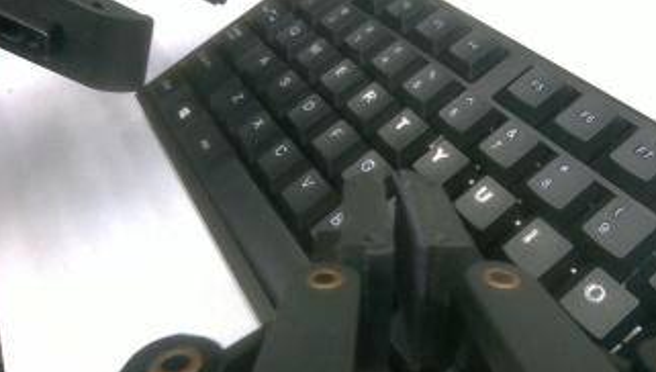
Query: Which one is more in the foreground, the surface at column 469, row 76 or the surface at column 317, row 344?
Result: It's the surface at column 317, row 344.
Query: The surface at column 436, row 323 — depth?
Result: I'd estimate 7.7 centimetres.
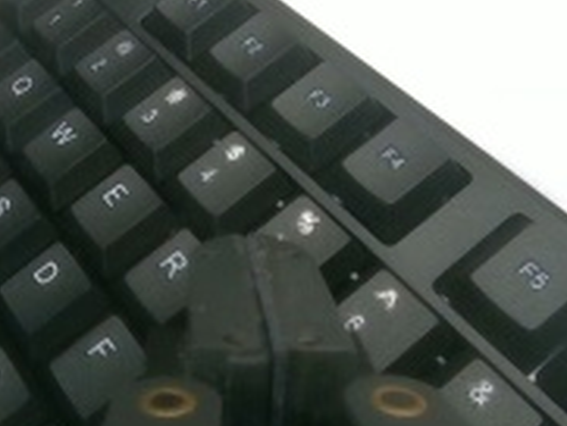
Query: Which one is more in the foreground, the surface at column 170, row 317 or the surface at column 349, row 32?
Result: It's the surface at column 170, row 317.
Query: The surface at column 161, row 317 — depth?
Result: I'd estimate 11.1 centimetres.
